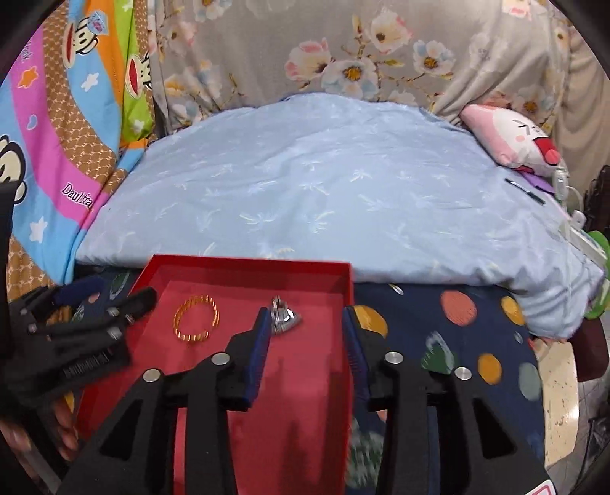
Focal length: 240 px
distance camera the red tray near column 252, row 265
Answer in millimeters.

244 millimeters

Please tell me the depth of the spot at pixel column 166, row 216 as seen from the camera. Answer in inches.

13.1 inches

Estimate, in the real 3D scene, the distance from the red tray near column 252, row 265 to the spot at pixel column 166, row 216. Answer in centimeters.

20.7 centimeters

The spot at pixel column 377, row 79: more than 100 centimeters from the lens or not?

no

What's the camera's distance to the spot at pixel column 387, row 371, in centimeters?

7.2 centimeters

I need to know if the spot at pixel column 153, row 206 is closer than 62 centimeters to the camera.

yes

